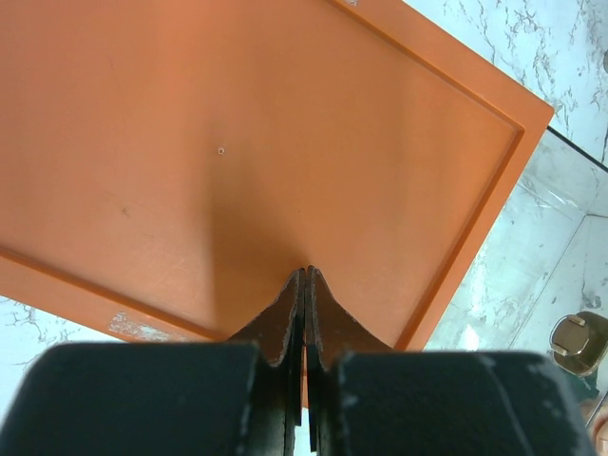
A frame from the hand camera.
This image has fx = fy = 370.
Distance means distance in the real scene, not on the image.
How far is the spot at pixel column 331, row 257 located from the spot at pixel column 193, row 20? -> roughly 10.0 centimeters
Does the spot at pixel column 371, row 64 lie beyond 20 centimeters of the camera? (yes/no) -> no
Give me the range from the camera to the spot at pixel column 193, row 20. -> roughly 12.7 centimeters
